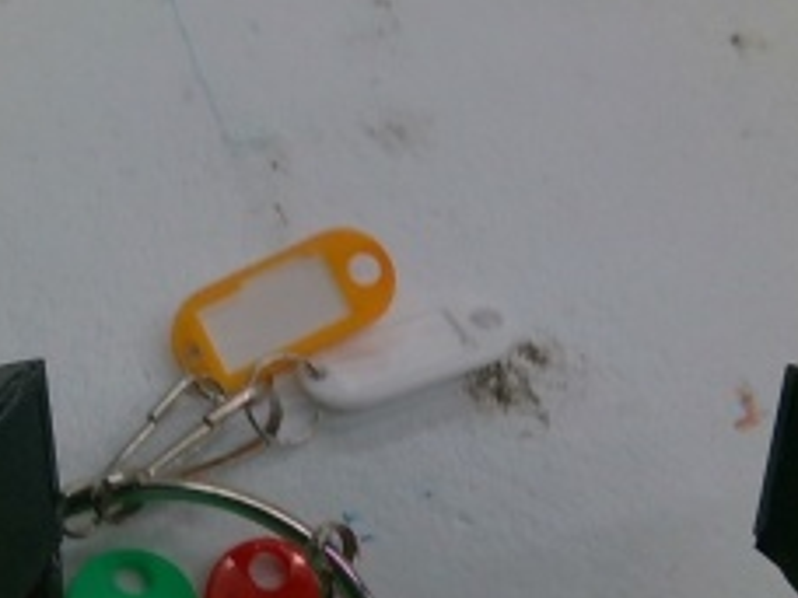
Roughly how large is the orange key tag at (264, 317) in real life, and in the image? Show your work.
Actual size ≈ 4.9 cm
Endpoints: (177, 360), (385, 260)
Size in pixels = sqrt((385 - 177)^2 + (360 - 260)^2) = 231 px
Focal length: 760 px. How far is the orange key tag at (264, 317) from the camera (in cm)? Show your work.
Distance from the camera = focal length * actual size / size in pixels = 760 * 4.9 / 231 = 16.1 cm
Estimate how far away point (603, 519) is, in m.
0.150
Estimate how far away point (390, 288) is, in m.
0.157
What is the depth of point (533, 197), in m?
0.193
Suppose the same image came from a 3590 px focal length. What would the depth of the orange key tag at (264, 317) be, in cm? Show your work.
Distance from the camera = focal length * actual size / size in pixels = 3590 * 4.9 / 231 = 76.2 cm
